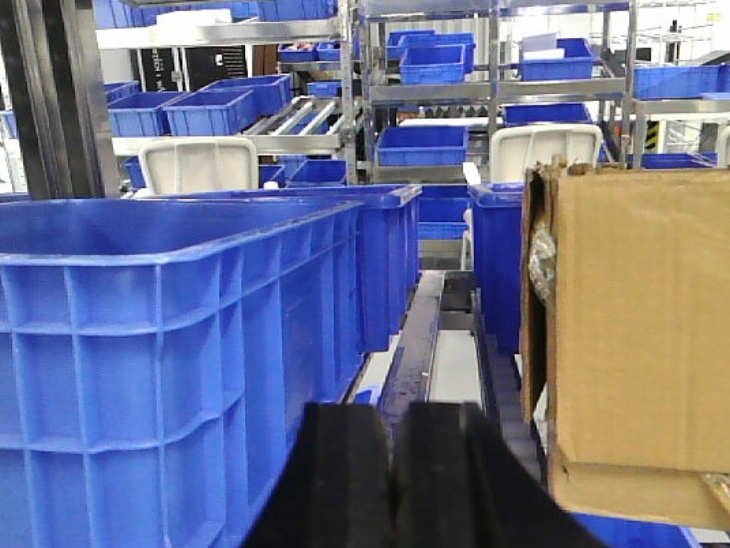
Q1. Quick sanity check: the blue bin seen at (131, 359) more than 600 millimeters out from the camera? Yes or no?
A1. no

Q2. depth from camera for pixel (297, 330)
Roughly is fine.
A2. 442 millimeters

